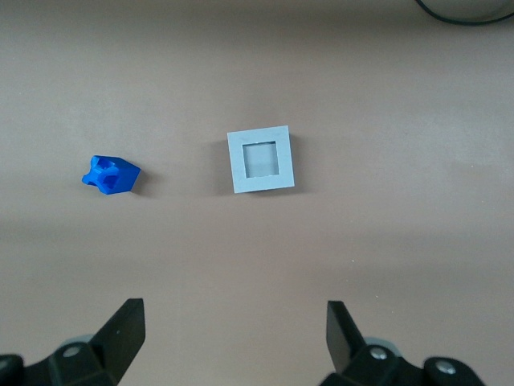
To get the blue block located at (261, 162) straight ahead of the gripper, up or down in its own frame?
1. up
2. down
1
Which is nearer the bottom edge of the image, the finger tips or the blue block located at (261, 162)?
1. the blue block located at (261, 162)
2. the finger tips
2
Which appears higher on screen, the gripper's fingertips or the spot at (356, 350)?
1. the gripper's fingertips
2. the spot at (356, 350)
1
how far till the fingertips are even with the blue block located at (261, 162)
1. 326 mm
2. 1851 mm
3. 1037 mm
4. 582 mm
1
